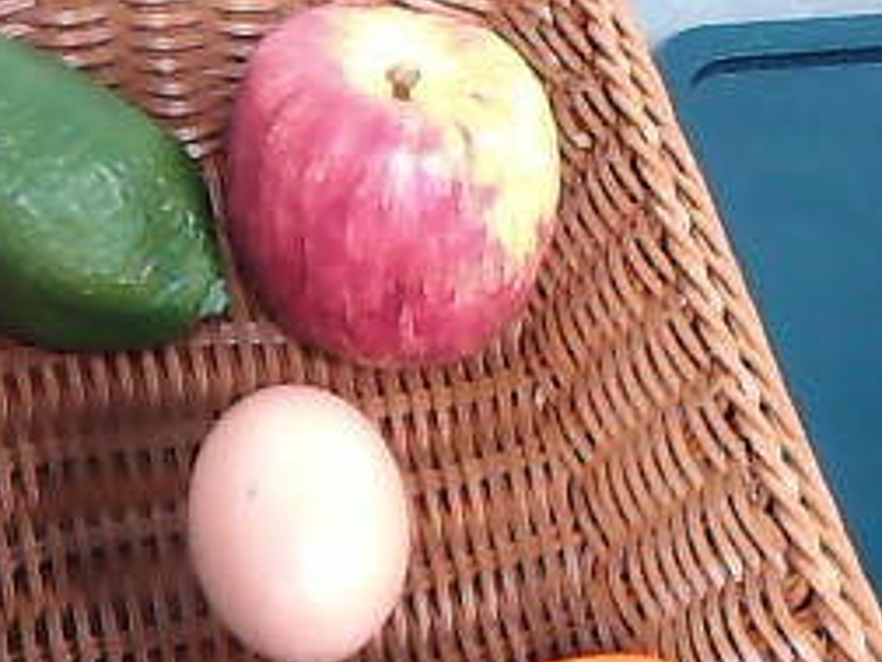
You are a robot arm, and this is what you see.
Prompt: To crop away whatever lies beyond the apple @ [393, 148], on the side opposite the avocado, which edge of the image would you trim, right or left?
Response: Right

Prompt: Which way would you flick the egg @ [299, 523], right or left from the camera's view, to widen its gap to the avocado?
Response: Right

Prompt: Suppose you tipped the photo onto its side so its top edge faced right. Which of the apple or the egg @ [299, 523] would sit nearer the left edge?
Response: The egg

